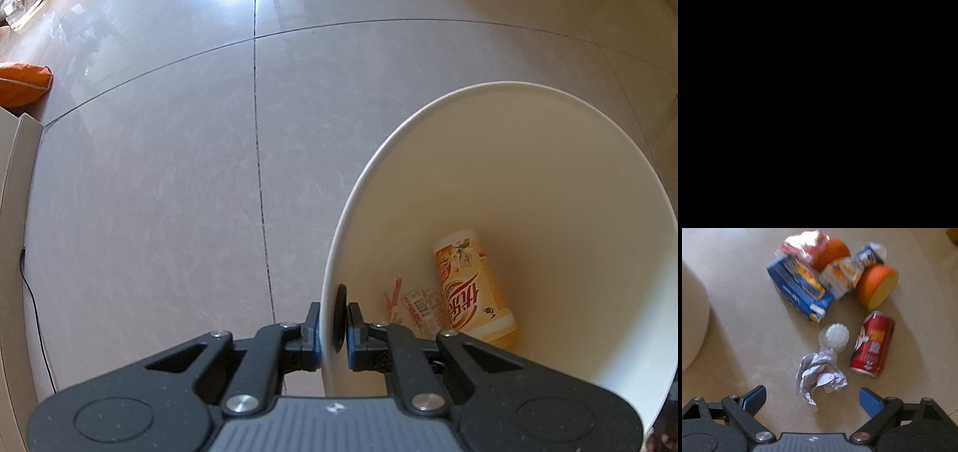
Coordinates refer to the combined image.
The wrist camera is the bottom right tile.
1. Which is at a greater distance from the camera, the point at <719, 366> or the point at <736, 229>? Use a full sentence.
Looking at the point at <719, 366> and the point at <736, 229>, the one further back is the point at <736, 229>.
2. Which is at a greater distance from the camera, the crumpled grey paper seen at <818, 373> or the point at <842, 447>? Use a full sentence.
Looking at the crumpled grey paper seen at <818, 373> and the point at <842, 447>, the one further back is the crumpled grey paper seen at <818, 373>.
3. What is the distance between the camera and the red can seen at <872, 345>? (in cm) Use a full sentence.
The camera is separated from the red can seen at <872, 345> by 22.4 cm.
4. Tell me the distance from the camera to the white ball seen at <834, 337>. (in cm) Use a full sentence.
The z-distance from the camera to the white ball seen at <834, 337> is 23.1 cm.
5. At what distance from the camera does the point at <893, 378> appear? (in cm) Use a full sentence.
The camera depth at the point at <893, 378> is 26.4 cm.
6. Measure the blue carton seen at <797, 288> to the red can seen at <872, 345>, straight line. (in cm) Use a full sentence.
Going straight from the blue carton seen at <797, 288> to the red can seen at <872, 345> covers 13.9 cm.
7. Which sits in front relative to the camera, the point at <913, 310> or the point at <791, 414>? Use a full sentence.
Of the point at <791, 414> and the point at <913, 310>, the one nearer the lens is the point at <791, 414>.
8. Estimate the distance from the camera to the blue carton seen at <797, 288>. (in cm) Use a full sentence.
In this image, the depth of the blue carton seen at <797, 288> is roughly 23.6 cm.
